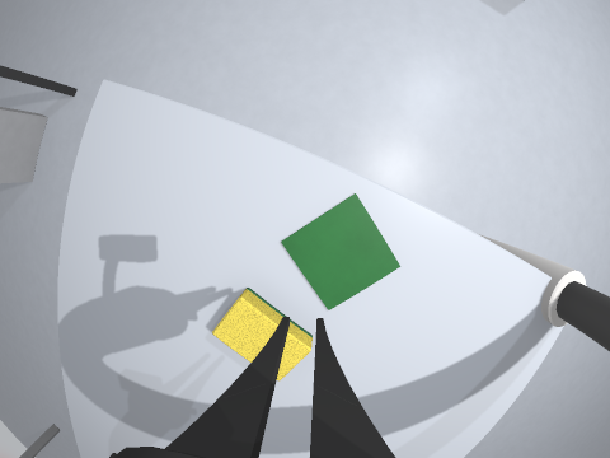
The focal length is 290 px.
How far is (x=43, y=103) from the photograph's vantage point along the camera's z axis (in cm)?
98.6

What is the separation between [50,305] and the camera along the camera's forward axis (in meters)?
1.155

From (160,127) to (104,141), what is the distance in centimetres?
10.1

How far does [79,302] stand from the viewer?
0.365 m

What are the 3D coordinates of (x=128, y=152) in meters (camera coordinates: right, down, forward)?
(-0.234, -0.101, 0.320)

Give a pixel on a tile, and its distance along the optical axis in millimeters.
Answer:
(341, 252), 314 millimeters

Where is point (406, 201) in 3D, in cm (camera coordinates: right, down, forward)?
(11.2, -3.0, 30.2)

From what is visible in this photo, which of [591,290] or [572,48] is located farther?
[572,48]

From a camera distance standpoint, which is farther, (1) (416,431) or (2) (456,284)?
(1) (416,431)

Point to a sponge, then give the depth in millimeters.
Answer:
[258, 327], 302 millimeters

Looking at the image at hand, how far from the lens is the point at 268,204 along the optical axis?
1.035ft

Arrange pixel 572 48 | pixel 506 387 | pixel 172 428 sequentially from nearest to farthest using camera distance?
pixel 506 387
pixel 172 428
pixel 572 48

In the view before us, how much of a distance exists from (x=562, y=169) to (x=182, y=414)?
148.3 centimetres

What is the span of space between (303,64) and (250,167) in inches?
30.11

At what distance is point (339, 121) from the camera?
90.5cm

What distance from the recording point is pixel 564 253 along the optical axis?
35.04 inches

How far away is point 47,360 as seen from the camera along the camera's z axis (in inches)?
49.04

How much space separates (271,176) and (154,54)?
1071mm

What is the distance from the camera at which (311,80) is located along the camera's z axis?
35.08 inches
